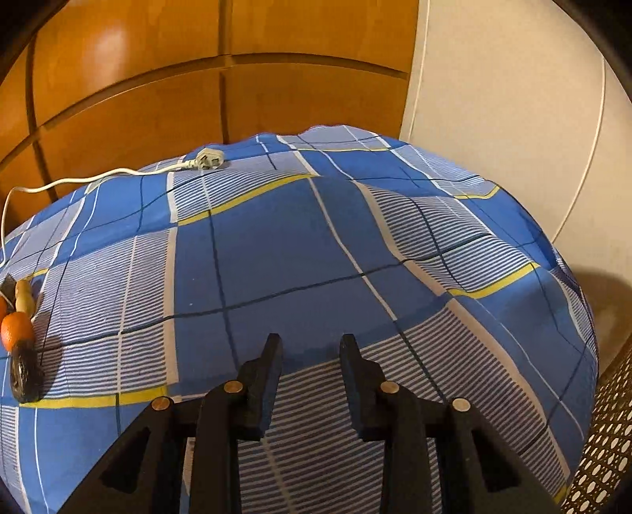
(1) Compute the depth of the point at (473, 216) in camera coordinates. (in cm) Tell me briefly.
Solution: 25.8 cm or so.
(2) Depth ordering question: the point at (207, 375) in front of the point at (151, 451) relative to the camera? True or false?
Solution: False
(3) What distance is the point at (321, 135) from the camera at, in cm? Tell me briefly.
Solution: Depth: 39.6 cm.
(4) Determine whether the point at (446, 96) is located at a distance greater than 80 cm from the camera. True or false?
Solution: False
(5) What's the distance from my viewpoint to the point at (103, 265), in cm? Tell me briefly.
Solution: I'd estimate 16.2 cm.
